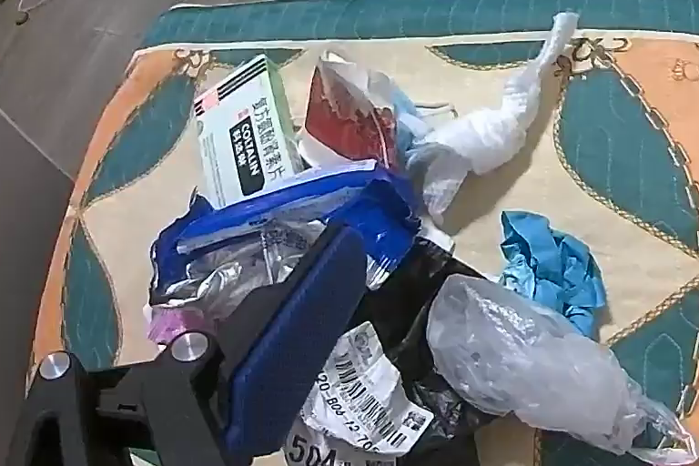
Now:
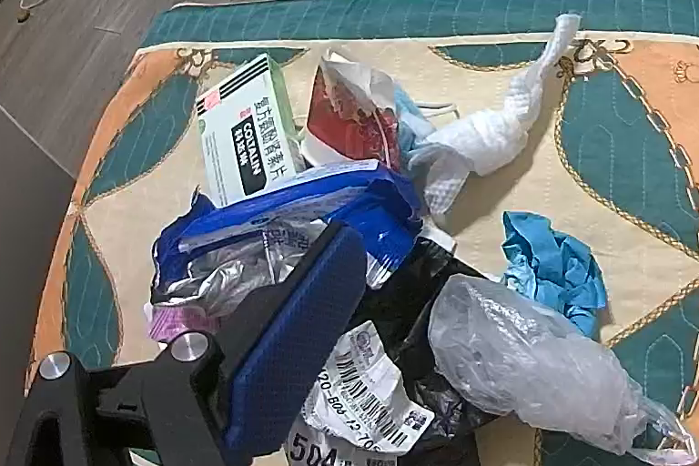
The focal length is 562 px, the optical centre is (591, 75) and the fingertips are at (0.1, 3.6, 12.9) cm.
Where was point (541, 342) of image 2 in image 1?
[539, 342]
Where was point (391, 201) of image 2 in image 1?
[389, 201]
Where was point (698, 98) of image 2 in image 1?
[696, 96]
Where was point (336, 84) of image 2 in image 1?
[334, 84]
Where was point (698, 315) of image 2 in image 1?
[697, 314]
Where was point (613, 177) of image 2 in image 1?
[611, 176]
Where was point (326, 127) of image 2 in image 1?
[324, 128]
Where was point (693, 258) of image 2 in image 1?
[691, 257]
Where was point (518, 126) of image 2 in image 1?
[516, 126]
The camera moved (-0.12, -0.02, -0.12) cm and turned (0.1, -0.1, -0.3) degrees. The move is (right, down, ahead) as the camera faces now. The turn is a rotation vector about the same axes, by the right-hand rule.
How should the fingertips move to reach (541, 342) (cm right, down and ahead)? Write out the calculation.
In image 1: (539, 342)
Lens distortion: too large to triangulate
Depth ≈ 19.8 cm
Right of the camera ≈ -1.9 cm
Down from the camera ≈ 10.3 cm
From the fingertips = (right, down, depth) - fingertips = (-1.9, 10.3, 19.8) - (0.1, 3.6, 12.9) = (-2.0, 6.7, 6.9) cm
Would the fingertips close on that exact spot? no
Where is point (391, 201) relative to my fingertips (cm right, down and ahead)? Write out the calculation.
In image 1: (389, 201)
Lens distortion: too large to triangulate
Depth ≈ 24.0 cm
Right of the camera ≈ -9.1 cm
Down from the camera ≈ 5.8 cm
From the fingertips = (right, down, depth) - fingertips = (-9.1, 5.8, 24.0) - (0.1, 3.6, 12.9) = (-9.2, 2.2, 11.1) cm
Would the fingertips close on that exact spot? no
